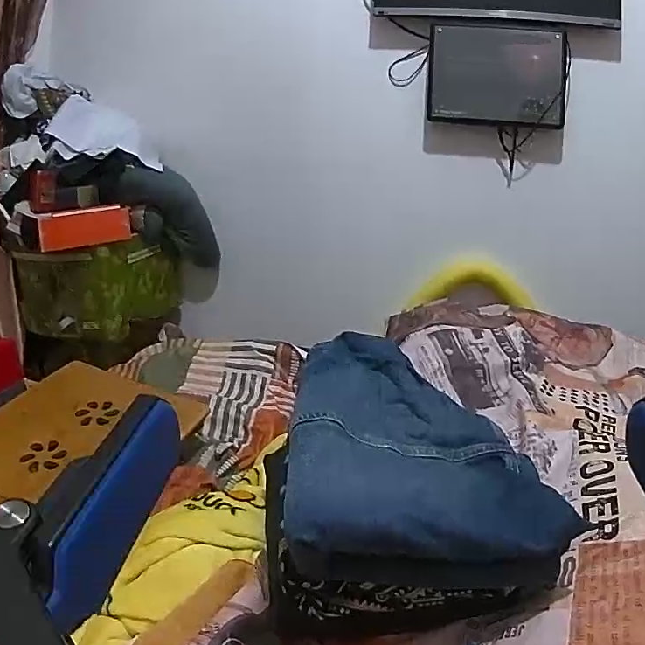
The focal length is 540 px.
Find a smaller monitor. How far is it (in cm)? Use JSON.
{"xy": [498, 76], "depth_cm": 144.1}
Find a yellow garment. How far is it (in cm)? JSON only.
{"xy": [192, 551], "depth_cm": 42.0}
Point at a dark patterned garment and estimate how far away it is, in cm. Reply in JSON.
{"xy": [402, 594], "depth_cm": 37.3}
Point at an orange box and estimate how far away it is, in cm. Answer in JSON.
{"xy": [83, 229], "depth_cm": 127.0}
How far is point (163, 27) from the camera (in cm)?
163.4
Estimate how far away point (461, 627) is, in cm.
39.0
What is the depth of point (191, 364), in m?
1.077
